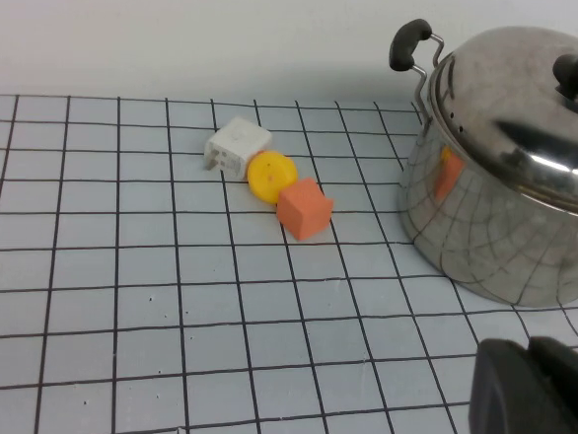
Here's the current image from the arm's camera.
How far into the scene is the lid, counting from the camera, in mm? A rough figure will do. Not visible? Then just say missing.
442 millimeters
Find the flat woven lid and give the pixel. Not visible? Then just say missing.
missing
